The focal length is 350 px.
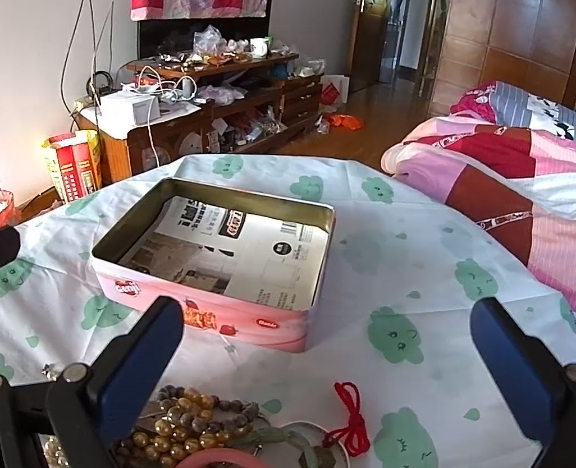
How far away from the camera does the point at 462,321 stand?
28.4cm

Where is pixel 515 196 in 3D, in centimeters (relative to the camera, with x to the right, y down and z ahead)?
(43.9, -6.4, 55.9)

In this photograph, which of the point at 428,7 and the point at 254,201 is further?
the point at 428,7

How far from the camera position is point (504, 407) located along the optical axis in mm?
208

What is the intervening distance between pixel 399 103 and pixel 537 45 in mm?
1584

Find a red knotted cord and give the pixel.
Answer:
(352,421)

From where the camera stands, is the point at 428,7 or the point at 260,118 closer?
the point at 260,118

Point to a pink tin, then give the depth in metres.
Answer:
(243, 325), 0.257 metres

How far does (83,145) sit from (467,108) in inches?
61.91

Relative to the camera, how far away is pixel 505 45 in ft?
7.07

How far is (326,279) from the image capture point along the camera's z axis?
0.33 meters

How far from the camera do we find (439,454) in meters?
0.19

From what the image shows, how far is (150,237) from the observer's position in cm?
35.8

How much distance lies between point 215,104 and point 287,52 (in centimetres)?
58.6

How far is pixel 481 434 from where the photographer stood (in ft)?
0.64

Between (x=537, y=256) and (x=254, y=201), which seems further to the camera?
(x=537, y=256)

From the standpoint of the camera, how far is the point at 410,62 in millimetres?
4153

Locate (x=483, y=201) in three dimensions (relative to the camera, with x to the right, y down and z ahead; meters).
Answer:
(0.361, -0.054, 0.561)

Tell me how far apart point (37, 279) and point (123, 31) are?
147.8cm
